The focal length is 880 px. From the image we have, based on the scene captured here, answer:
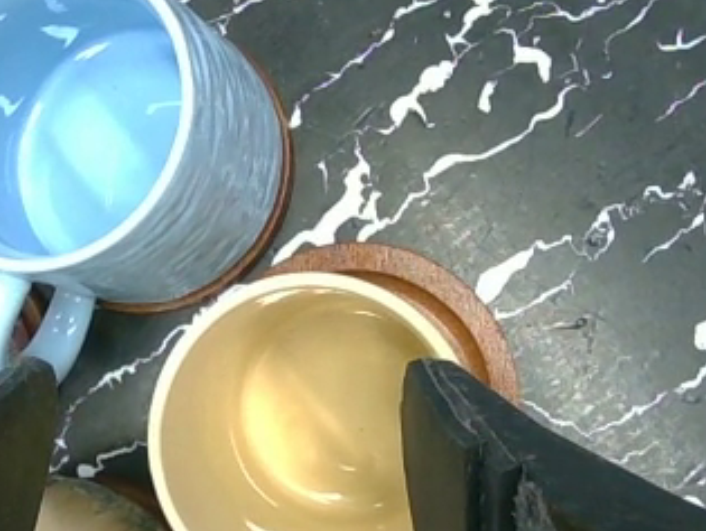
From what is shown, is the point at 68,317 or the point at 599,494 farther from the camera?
the point at 68,317

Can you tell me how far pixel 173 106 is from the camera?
0.31m

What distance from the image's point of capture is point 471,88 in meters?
0.32

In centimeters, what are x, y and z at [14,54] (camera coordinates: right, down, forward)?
(-10.9, -6.8, 27.6)

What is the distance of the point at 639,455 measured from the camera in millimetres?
302

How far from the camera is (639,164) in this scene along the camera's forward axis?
0.31 metres

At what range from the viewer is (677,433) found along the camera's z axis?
30.2 centimetres

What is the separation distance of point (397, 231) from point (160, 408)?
0.426 feet

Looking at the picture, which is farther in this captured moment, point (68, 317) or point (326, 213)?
point (326, 213)

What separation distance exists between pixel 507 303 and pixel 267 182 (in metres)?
0.09

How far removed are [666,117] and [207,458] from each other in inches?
7.54

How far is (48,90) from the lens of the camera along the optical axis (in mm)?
309

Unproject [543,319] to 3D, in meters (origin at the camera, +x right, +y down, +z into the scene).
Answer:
(0.065, 0.019, 0.309)

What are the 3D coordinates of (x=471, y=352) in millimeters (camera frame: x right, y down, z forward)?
(39, 29, 298)

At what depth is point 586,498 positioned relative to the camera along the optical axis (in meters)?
0.09

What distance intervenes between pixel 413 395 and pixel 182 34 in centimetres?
13.1

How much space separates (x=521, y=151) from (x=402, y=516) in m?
0.13

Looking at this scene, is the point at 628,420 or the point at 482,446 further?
the point at 628,420

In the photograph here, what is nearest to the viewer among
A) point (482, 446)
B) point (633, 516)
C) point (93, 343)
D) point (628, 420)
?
point (633, 516)

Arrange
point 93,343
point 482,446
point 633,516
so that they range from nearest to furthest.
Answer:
1. point 633,516
2. point 482,446
3. point 93,343

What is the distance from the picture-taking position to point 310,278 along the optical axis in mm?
213

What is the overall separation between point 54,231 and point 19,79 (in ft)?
0.18

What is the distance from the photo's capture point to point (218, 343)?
0.24 meters
